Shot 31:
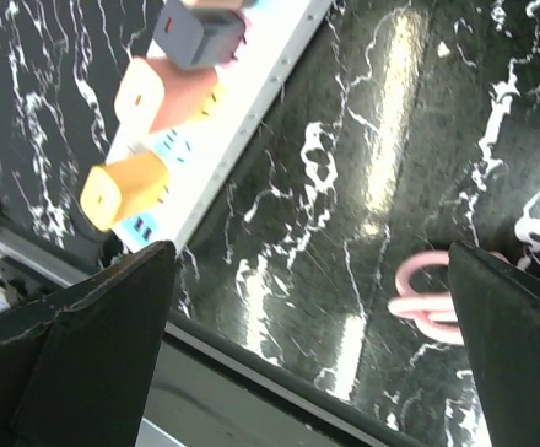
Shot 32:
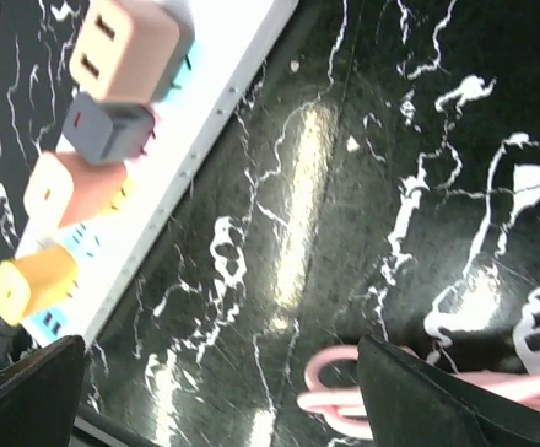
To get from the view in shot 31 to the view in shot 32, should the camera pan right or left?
right

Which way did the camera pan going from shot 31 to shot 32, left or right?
right

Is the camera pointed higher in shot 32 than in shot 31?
yes

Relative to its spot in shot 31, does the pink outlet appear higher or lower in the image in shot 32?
lower

